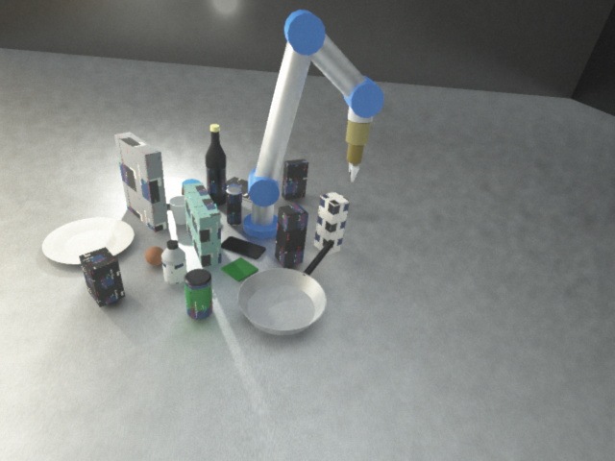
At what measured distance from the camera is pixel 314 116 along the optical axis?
2589mm

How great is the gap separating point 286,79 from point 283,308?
2.094 feet

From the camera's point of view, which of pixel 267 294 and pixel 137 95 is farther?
pixel 137 95

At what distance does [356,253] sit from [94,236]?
0.86 metres

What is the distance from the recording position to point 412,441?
78.4cm

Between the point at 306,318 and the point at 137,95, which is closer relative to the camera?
the point at 306,318

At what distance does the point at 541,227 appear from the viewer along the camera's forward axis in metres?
1.61

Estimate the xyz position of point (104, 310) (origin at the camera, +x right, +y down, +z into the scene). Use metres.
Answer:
(-0.521, 0.206, 0.988)

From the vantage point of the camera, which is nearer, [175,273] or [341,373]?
[341,373]

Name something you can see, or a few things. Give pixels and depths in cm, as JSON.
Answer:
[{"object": "ball", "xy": [154, 255], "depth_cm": 112.1}, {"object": "box", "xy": [102, 276], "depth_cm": 95.8}, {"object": "pan", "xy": [283, 298], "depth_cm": 108.9}]

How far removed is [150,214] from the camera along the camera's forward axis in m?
1.27

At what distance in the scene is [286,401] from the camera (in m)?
0.83

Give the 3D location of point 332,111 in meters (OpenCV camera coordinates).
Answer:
(0.174, -0.841, 2.729)

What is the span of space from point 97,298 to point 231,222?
20.09 inches

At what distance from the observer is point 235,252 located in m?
1.24

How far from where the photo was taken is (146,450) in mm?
716

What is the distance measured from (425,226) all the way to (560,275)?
0.48 metres

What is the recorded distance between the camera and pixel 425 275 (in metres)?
1.25
